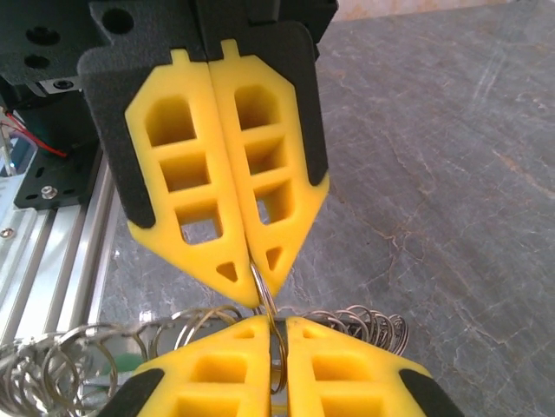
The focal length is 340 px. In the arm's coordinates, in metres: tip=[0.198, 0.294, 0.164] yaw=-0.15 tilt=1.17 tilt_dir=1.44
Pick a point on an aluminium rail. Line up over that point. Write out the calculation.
Aluminium rail: at (52, 252)
Where the gripper would land: below the image
Error right in the image ≈ -0.208 m
Error up in the image ≈ 0.129 m
Image right, in the arm's axes = (cos(yaw), sin(yaw)) = (cos(-0.15), sin(-0.15)) = (0.989, -0.149)
Image up, in the arm's axes = (-sin(yaw), cos(yaw)) = (0.149, 0.989)
Move = error right * image right + error up * image up = -0.208 * (0.989, -0.149) + 0.129 * (0.149, 0.989) = (-0.186, 0.159) m
Goal = tip + move = (0.198, 0.294) + (-0.186, 0.159) = (0.012, 0.453) m
Distance to move = sqrt((-0.186)^2 + 0.159^2) = 0.245 m
Lined up already (within 0.02 m)? 0.245 >= 0.02, so no
